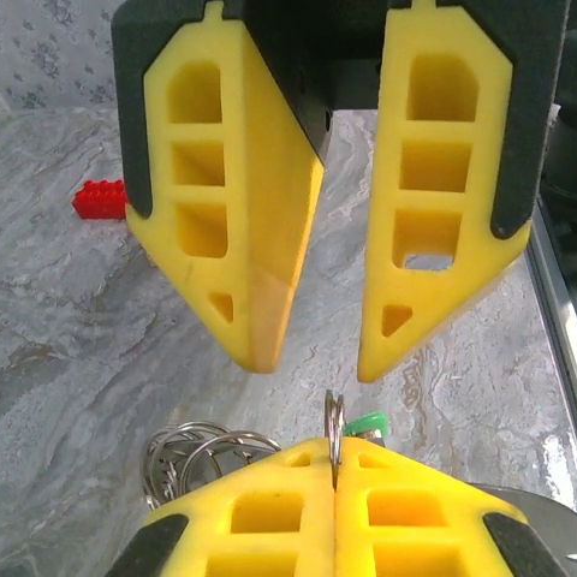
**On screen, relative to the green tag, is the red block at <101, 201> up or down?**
up

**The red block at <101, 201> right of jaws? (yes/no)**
no

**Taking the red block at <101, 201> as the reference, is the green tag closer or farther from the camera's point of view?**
closer

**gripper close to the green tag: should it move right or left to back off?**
left

